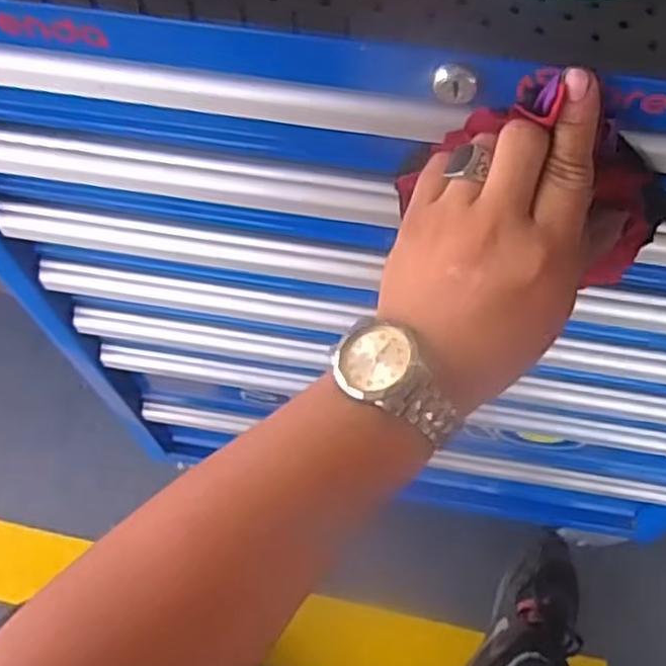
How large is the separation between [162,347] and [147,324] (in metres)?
0.043

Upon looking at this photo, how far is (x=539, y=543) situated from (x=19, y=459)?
83.0 centimetres

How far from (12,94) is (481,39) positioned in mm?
321

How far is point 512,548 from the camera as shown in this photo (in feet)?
3.462

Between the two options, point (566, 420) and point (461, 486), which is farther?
point (461, 486)

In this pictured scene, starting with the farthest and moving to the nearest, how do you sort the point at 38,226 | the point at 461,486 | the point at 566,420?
1. the point at 461,486
2. the point at 566,420
3. the point at 38,226

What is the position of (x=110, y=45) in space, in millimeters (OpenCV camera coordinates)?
(-100, -131, 336)

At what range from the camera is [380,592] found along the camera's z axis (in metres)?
1.088

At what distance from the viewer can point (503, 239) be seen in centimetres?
31.0

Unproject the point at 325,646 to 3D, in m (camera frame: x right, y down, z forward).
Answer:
(-0.007, 0.435, 1.070)

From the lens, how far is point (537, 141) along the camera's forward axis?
1.020 feet

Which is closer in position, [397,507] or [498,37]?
[498,37]

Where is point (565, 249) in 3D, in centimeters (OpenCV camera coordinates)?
(10.1, -3.6, 31.3)

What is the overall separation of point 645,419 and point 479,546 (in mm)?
445

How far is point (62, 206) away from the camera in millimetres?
557

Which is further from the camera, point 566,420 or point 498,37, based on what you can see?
point 566,420

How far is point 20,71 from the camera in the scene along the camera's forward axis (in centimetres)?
36.9

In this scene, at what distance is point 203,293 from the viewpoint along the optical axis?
0.684 metres

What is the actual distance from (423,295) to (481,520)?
2.612ft

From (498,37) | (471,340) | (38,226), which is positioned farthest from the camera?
(38,226)

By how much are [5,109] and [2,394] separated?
0.873m

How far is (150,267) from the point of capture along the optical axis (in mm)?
643

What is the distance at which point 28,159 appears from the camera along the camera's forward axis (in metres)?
0.506
